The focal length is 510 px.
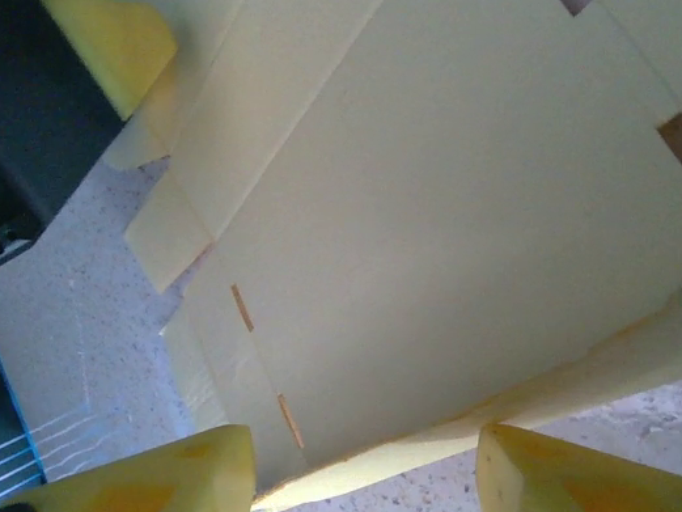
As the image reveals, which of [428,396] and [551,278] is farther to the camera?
[428,396]

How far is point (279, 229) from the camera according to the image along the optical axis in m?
0.174

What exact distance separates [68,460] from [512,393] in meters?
0.500

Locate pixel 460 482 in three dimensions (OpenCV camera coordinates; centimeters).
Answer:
(3.6, 6.8, 15.1)

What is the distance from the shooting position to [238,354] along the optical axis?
217 millimetres

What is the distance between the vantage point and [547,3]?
9.8cm

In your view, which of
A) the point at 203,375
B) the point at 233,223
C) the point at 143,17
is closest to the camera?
the point at 143,17

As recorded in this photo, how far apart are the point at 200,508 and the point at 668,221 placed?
94 millimetres

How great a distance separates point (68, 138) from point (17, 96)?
0.014 meters

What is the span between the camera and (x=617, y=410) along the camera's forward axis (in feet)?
0.368

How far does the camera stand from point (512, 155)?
112 millimetres

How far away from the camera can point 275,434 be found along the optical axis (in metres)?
0.214

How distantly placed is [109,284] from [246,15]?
0.192 metres

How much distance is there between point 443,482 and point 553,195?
0.096 meters

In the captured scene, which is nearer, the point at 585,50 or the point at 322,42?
the point at 585,50

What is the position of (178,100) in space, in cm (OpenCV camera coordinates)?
(-6.1, -5.8, 19.3)

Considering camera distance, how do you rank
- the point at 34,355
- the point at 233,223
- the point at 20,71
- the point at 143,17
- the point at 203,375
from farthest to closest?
the point at 34,355
the point at 203,375
the point at 233,223
the point at 143,17
the point at 20,71

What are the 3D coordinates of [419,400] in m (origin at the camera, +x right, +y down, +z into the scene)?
(0.024, 0.043, 0.152)

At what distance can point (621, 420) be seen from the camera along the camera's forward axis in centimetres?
11.2

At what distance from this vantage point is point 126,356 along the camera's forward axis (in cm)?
30.7

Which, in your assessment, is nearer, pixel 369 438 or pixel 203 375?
pixel 369 438

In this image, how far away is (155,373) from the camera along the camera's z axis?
0.285 metres

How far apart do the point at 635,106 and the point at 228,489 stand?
0.320ft
